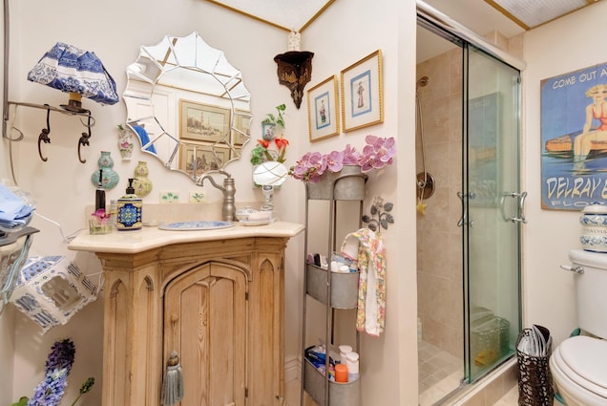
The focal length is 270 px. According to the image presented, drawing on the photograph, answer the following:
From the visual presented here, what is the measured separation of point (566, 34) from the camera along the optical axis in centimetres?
159

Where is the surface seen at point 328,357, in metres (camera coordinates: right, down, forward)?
(0.12, 0.71, 1.22)

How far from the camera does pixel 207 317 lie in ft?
3.61

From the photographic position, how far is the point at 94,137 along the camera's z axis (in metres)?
1.21

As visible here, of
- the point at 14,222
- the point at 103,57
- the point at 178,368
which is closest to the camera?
the point at 14,222

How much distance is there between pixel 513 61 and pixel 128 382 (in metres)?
2.59

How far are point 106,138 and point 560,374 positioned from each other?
7.37 ft

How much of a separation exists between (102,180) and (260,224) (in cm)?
73

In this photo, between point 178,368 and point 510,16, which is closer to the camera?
point 178,368

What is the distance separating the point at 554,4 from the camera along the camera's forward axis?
1.50 m

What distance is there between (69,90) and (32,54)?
308 mm

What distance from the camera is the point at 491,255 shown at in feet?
5.54

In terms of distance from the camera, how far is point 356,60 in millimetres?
1328

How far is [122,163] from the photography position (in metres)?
1.26

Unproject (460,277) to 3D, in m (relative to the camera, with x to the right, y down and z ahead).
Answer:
(1.07, 0.51, 1.81)

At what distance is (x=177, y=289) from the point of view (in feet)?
3.38

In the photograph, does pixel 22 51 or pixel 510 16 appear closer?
pixel 22 51

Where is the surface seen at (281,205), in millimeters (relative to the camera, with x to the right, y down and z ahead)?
(-148, 19, 1748)

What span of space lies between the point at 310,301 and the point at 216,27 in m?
1.75

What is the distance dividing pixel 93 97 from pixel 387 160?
1211 millimetres

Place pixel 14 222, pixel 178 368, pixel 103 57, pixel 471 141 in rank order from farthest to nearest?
pixel 471 141 → pixel 103 57 → pixel 178 368 → pixel 14 222

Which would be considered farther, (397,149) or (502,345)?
(502,345)

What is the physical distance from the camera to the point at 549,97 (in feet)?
5.40
